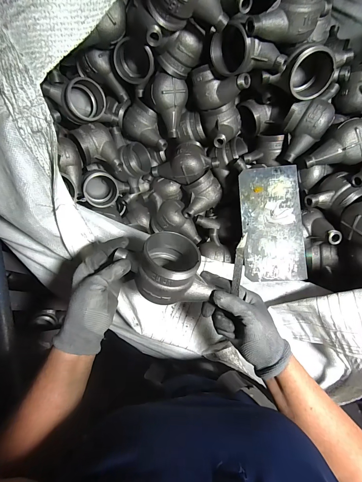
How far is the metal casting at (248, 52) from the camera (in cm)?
45.7
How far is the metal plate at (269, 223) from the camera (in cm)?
53.6
